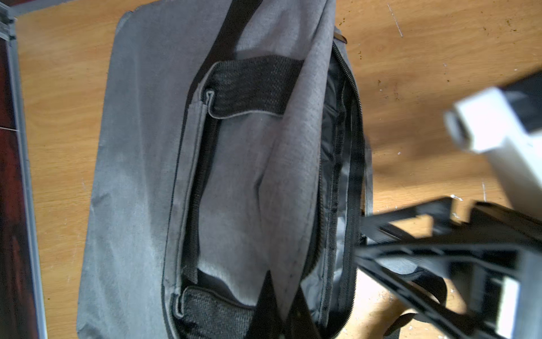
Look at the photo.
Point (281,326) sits 0.065 m from the camera.
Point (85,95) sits 0.312 m from the camera.
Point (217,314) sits 0.119 m from the camera.
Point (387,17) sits 0.277 m from the camera.
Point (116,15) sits 0.315 m from the camera.
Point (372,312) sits 0.274 m from the camera.
